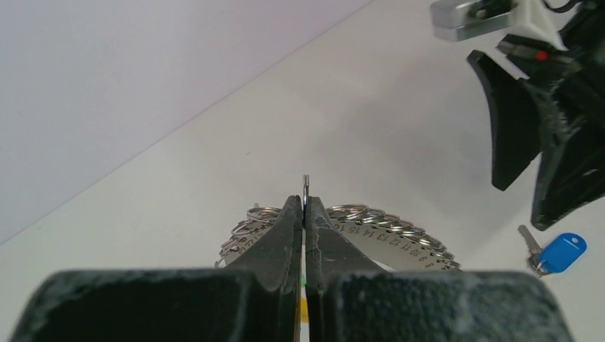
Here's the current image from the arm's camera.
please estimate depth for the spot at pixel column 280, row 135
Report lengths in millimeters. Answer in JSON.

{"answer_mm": 562}

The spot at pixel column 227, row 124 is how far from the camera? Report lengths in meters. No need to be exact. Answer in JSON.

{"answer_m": 0.63}

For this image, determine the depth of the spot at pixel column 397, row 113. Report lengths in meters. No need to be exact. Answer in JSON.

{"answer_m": 0.51}

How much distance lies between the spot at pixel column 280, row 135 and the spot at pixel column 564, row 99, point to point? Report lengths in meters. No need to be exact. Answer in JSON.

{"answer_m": 0.40}

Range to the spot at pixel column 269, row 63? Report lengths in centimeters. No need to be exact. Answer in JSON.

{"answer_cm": 70}

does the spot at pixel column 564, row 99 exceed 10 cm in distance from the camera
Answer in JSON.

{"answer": true}

